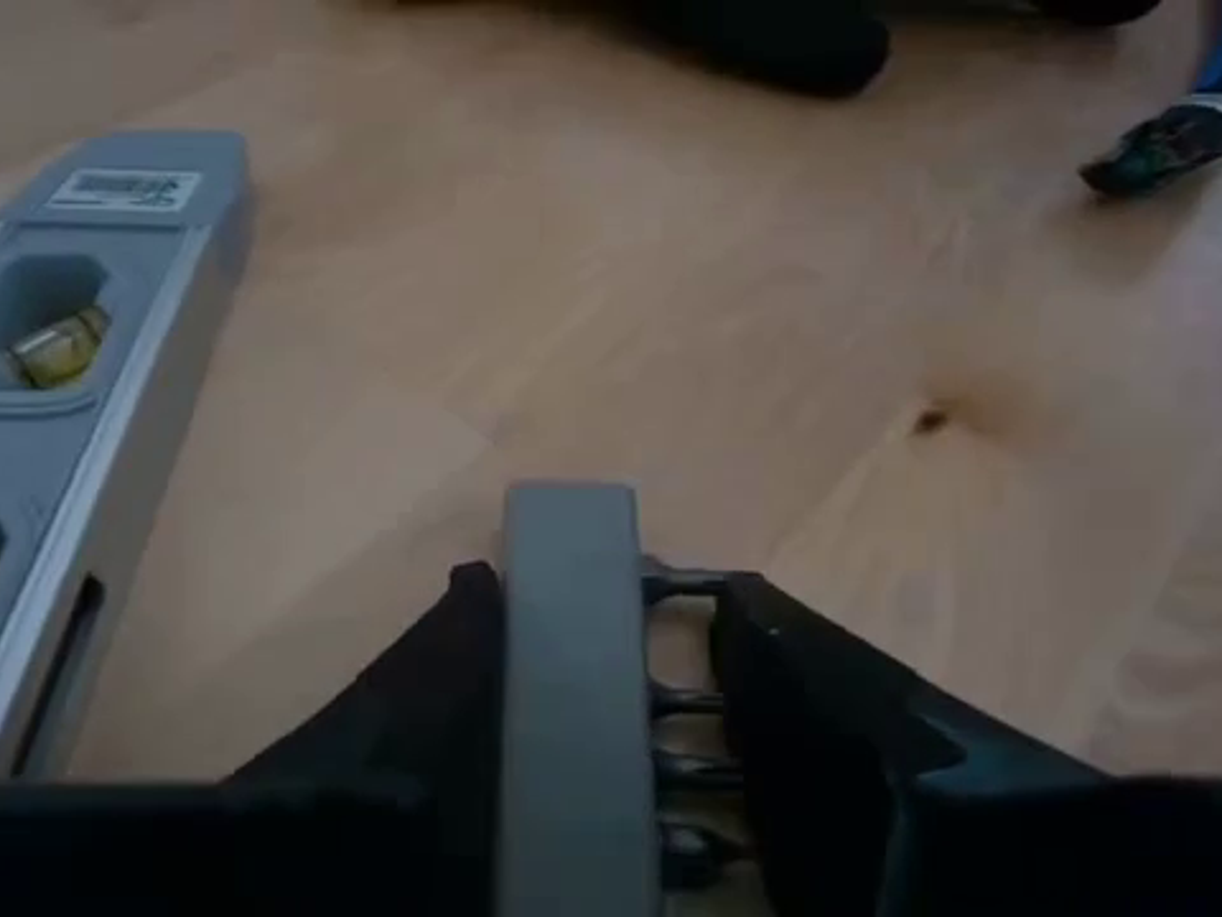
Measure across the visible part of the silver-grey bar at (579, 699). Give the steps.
Physical size ≈ 1.5 cm
Opposite edges: (505, 699), (647, 699)
Size in the image = 647 − 505 = 142 px
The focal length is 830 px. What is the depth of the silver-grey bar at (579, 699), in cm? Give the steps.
Distance = focal length × physical size / size in the image = 830 × 1.5 / 142 = 8.8 cm
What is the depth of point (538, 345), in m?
0.130
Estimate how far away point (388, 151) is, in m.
0.163
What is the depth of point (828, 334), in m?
0.130
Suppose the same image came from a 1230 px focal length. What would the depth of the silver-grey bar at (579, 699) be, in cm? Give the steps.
Distance = focal length × physical size / size in the image = 1230 × 1.5 / 142 = 13.0 cm
